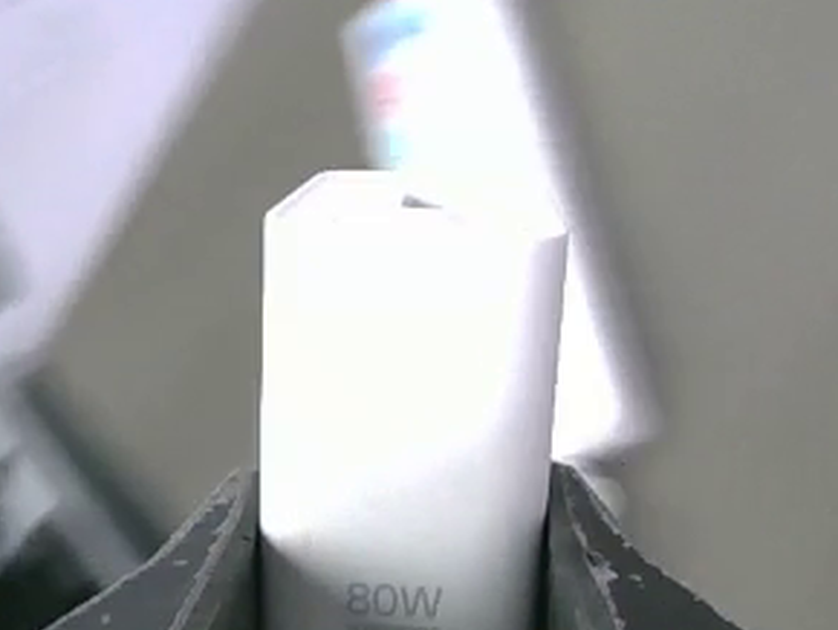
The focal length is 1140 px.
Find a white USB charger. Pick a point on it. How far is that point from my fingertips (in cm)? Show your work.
Where the fingertips would meet: pixel (408, 490), depth: about 14.9 cm
White USB charger: pixel (414, 313), depth: about 11.2 cm
Forward = object depth - fingertip depth = 11.2 - 14.9 = -3.7 cm
Right of the fingertips: about 0.2 cm
Down from the fingertips: about -2.2 cm
Straight-line distance = sqrt(forward^2 + right^2 + down^2) = sqrt((-3.7)^2 + 0.2^2 + (-2.2)^2) = 4.3 cm
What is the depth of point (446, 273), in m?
0.111
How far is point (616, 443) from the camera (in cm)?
44.2
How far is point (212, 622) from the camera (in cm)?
9.4
